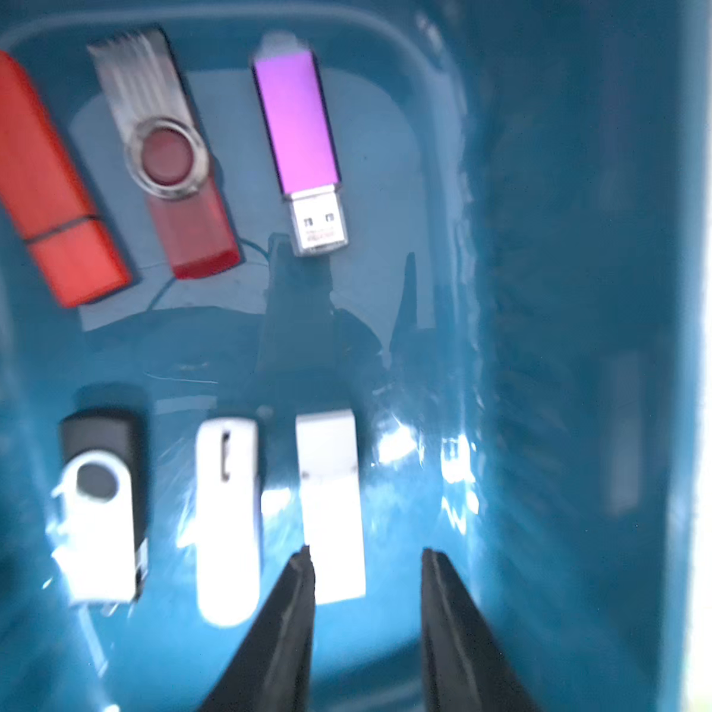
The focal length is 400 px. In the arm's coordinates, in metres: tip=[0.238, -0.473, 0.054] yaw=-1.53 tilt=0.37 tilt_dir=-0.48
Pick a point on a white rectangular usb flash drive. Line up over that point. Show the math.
White rectangular usb flash drive: at (331, 494)
Spot straight below the gripper: (359, 510)
Gap right in the picture ~ -0.009 m
Gap up in the picture ~ 0.005 m
Picture right, in the arm's axes = (cos(yaw), sin(yaw)) = (cos(-1.53), sin(-1.53)) = (0.041, -0.999)
Picture up, in the arm's axes = (-sin(yaw), cos(yaw)) = (0.999, 0.041)
Move = gap right * picture right + gap up * picture up = -0.009 * (0.041, -0.999) + 0.005 * (0.999, 0.041) = (0.005, 0.009) m
Goal = tip + move = (0.238, -0.473) + (0.005, 0.009) = (0.243, -0.464) m
Length of the move = sqrt(0.005**2 + 0.009**2) = 0.010 m
Lined up before the move (within 0.02 m)? 0.010 < 0.02, so yes
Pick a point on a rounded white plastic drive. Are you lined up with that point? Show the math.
Rounded white plastic drive: at (227, 518)
Spot straight below the gripper: (359, 510)
Gap right in the picture ~ -0.039 m
Gap up in the picture ~ 0.003 m
Picture right, in the arm's axes = (cos(yaw), sin(yaw)) = (cos(-1.53), sin(-1.53)) = (0.041, -0.999)
Picture up, in the arm's axes = (-sin(yaw), cos(yaw)) = (0.999, 0.041)
Move = gap right * picture right + gap up * picture up = -0.039 * (0.041, -0.999) + 0.003 * (0.999, 0.041) = (0.001, 0.039) m
Goal = tip + move = (0.238, -0.473) + (0.001, 0.039) = (0.239, -0.434) m
Length of the move = sqrt(0.001**2 + 0.039**2) = 0.039 m
Lined up (within 0.02 m)? 0.039 >= 0.02, so no
